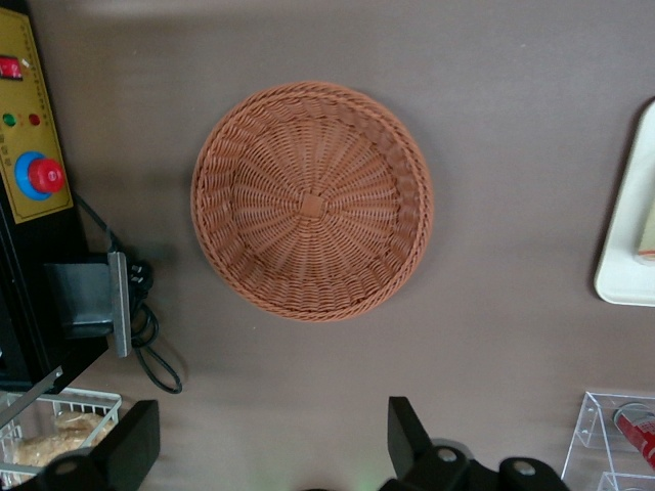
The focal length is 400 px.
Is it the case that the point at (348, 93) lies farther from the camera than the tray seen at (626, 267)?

no

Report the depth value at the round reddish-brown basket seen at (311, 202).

The round reddish-brown basket seen at (311, 202) sits about 51.5 cm away.

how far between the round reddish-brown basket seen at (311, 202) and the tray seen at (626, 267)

approx 42.3 cm

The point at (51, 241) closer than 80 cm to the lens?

yes

